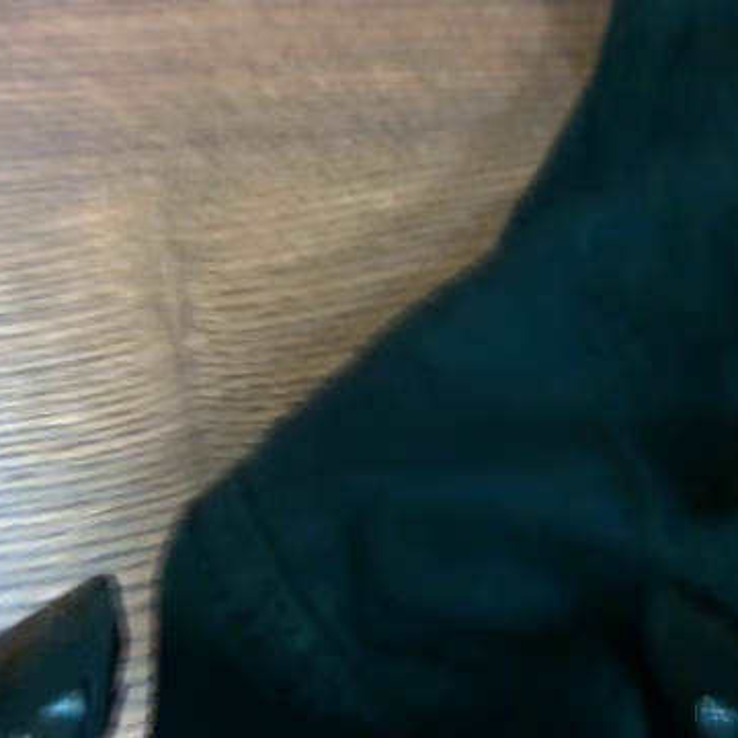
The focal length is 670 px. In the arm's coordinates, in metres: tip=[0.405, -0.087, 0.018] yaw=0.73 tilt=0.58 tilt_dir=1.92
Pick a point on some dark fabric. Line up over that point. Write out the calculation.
Dark fabric: pixel (718, 400)
Where the gripper would land: (364, 574)
Gap right in the image ≈ 0.075 m
Gap up in the image ≈ 0.033 m
Image right, in the arm's axes = (cos(yaw), sin(yaw)) = (cos(0.73), sin(0.73)) = (0.745, 0.667)
Image up, in the arm's axes = (-sin(yaw), cos(yaw)) = (-0.667, 0.745)
Move = gap right × image right + gap up × image up = 0.075 × (0.745, 0.667) + 0.033 × (-0.667, 0.745) = (0.034, 0.075) m
Target = tip + move = (0.405, -0.087) + (0.034, 0.075) = (0.439, -0.012) m
Distance to move = √(0.034² + 0.075²) = 0.082 m
Lined up already (within 0.02 m)? 0.082 ≥ 0.02, so no
